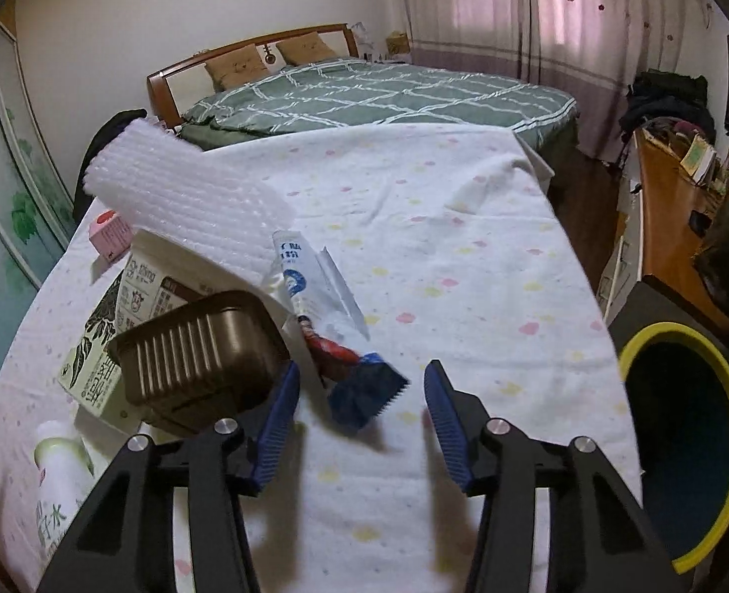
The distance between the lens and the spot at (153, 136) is 149 millimetres.
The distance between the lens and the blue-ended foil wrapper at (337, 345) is 120 millimetres.
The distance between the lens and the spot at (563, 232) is 204 millimetres.
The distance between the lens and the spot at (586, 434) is 109 millimetres.
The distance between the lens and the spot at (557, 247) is 192 millimetres.
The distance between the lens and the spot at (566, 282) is 170 millimetres.
